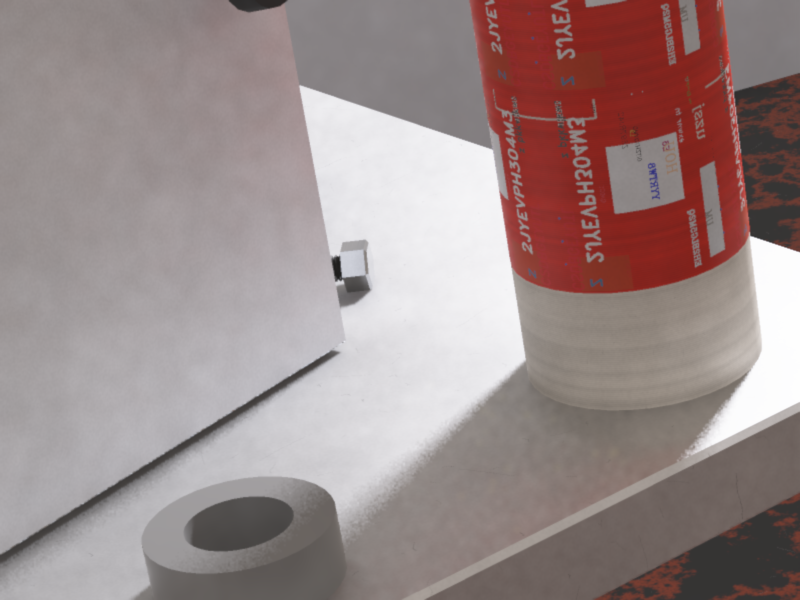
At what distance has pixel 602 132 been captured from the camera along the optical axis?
0.843 m

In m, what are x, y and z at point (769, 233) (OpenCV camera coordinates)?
(0.435, -0.078, 3.347)

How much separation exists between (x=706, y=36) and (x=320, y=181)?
0.286 m

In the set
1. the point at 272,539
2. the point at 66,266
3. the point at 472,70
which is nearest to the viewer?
the point at 272,539

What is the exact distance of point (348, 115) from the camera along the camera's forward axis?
1.169 metres

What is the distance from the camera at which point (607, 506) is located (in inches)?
32.66

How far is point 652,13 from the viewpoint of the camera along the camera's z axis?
83.2 cm

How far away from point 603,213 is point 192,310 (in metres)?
0.137

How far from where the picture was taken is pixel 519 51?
0.843 meters

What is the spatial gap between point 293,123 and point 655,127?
0.134m

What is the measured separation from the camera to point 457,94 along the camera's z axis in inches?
144.11

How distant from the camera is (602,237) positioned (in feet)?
2.814

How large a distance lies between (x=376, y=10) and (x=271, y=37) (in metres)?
2.691

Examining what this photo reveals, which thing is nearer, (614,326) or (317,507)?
(317,507)

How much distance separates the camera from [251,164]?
90.8 centimetres

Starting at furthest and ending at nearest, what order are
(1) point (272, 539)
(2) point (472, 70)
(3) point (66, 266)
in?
(2) point (472, 70)
(3) point (66, 266)
(1) point (272, 539)

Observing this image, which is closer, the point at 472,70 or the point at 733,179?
the point at 733,179

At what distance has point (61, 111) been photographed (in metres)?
0.844

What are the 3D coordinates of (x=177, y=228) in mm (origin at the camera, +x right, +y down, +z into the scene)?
(-69, -22, 888)

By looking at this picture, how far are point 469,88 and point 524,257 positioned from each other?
2796 millimetres

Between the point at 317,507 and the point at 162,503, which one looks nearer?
the point at 317,507

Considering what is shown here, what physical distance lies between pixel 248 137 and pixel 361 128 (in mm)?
249

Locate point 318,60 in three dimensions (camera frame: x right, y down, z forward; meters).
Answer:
(-0.103, -0.301, 3.578)
